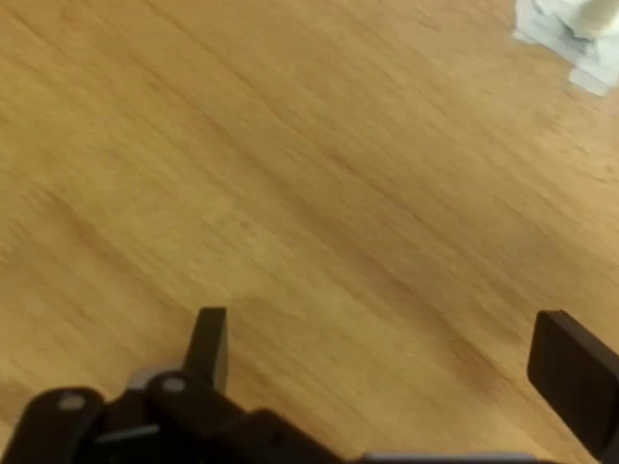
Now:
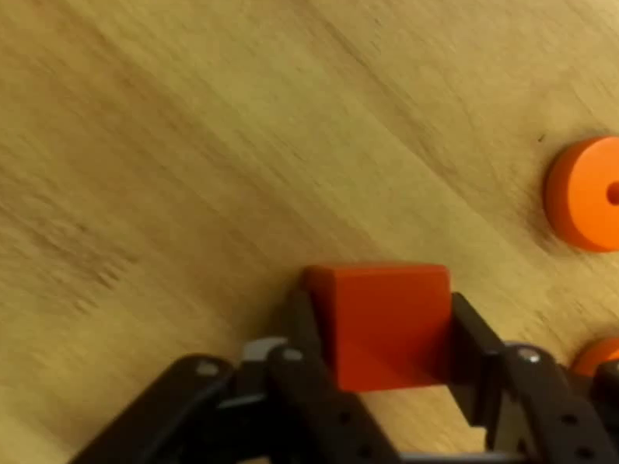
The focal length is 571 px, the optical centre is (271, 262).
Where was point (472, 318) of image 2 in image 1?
on the gripper
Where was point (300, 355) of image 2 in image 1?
on the gripper
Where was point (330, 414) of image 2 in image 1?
on the gripper
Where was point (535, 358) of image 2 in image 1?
on the gripper
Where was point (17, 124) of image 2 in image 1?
hidden
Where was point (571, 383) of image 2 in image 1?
on the gripper
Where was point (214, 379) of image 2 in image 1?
on the gripper
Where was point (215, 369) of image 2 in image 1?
on the gripper
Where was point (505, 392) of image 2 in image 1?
on the gripper
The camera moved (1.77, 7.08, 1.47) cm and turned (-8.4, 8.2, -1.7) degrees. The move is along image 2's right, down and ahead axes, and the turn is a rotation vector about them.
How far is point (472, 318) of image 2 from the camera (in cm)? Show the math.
Same point in image 1: it moves with the camera, so can't triangulate
Depth ≈ 14.7 cm
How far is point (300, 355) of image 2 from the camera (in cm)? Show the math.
Same point in image 1: it moves with the camera, so can't triangulate
Depth ≈ 12.6 cm
